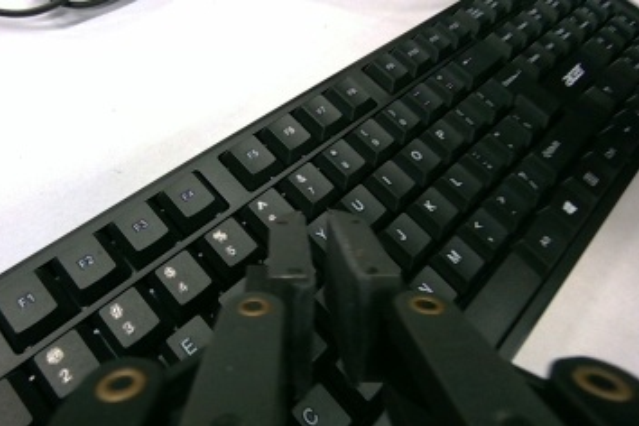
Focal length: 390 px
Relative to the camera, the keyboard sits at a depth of 7 in.
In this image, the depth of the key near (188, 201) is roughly 5 in.
